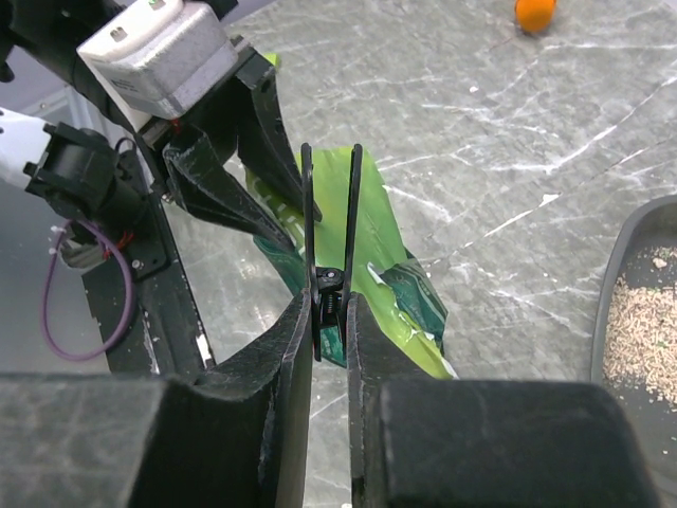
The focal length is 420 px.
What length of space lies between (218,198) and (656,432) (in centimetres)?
41.9

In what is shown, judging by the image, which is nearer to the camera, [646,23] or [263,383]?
[263,383]

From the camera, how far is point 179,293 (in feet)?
1.650

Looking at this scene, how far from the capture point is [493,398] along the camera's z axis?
0.033 m

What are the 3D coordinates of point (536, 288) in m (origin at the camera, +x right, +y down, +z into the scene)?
(0.199, 0.038, 0.433)

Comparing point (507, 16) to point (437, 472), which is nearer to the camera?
point (437, 472)

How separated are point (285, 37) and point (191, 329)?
1.480ft

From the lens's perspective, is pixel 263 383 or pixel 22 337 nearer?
pixel 263 383

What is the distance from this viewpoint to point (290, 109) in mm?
577

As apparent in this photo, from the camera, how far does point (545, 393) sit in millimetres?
33

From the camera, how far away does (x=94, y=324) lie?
1.656ft

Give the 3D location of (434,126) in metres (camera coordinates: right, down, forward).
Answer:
(0.111, -0.159, 0.526)

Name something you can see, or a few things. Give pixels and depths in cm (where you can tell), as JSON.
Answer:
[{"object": "black clip", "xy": [331, 282], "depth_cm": 14.7}, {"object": "clean litter", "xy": [640, 339], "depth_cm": 39.0}, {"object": "litter box", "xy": [619, 265]}]

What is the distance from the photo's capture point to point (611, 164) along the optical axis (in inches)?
18.40

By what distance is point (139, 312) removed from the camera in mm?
500

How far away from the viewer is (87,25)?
216mm

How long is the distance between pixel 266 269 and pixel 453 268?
0.216 m

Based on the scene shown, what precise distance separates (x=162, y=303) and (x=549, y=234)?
1.490ft
